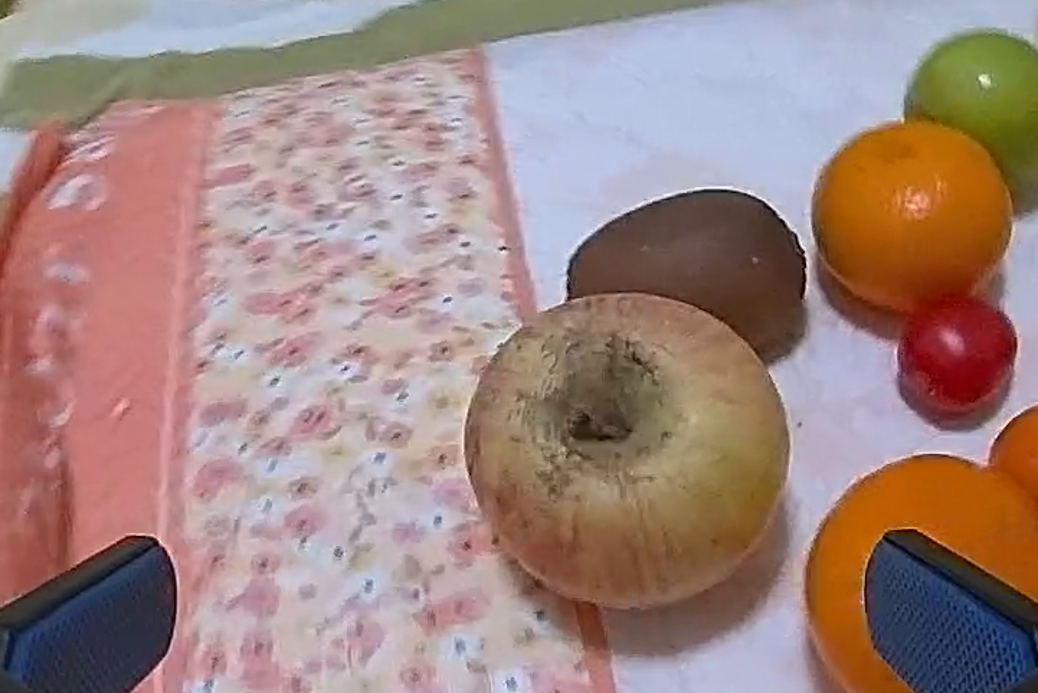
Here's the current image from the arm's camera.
range the kiwi located at (717, 252) to the large yellow-red apple located at (628, 441): 8.0 centimetres
the large yellow-red apple located at (628, 441) width across: 7.0 centimetres
